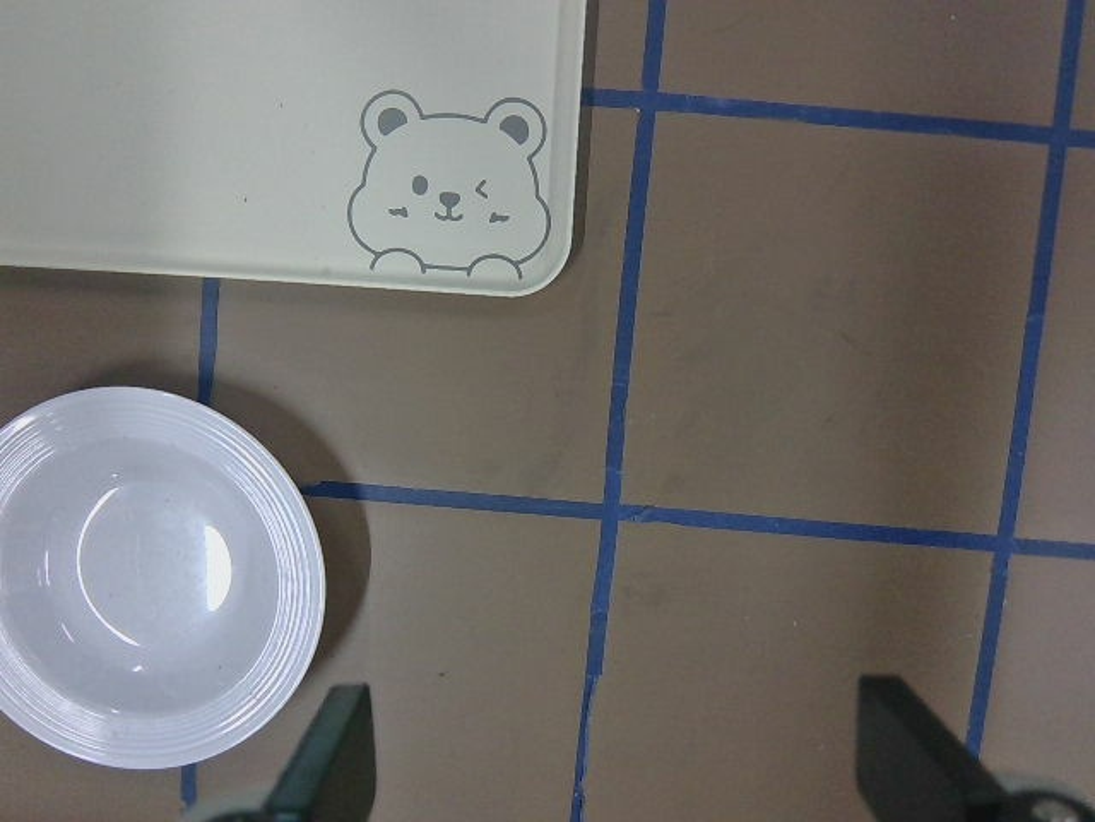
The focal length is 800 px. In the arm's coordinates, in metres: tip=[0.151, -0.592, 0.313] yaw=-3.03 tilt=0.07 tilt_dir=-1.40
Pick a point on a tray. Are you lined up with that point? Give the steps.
Tray: at (257, 120)
Spot straight below the gripper: (576, 488)
Offset right in the image ≈ -0.174 m
Offset up in the image ≈ 0.216 m
Image right, in the arm's axes = (cos(yaw), sin(yaw)) = (cos(-3.03), sin(-3.03)) = (-0.994, -0.111)
Image up, in the arm's axes = (-sin(yaw), cos(yaw)) = (0.111, -0.994)
Move = offset right × image right + offset up × image up = -0.174 × (-0.994, -0.111) + 0.216 × (0.111, -0.994) = (0.197, -0.195) m
Goal = tip + move = (0.151, -0.592) + (0.197, -0.195) = (0.348, -0.787) m
Distance to move = √(0.197² + (-0.195)²) = 0.277 m
Lined up (within 0.02 m)? 0.277 ≥ 0.02, so no
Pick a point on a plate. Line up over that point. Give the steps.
Plate: at (154, 600)
Spot straight below the gripper: (576, 488)
Offset right in the image ≈ -0.252 m
Offset up in the image ≈ -0.060 m
Image right, in the arm's axes = (cos(yaw), sin(yaw)) = (cos(-3.03), sin(-3.03)) = (-0.994, -0.111)
Image up, in the arm's axes = (-sin(yaw), cos(yaw)) = (0.111, -0.994)
Move = offset right × image right + offset up × image up = -0.252 × (-0.994, -0.111) + (-0.060) × (0.111, -0.994) = (0.244, 0.088) m
Goal = tip + move = (0.151, -0.592) + (0.244, 0.088) = (0.395, -0.504) m
Distance to move = √(0.244² + 0.088²) = 0.259 m
Lined up to begin with (within 0.02 m)? 0.259 ≥ 0.02, so no
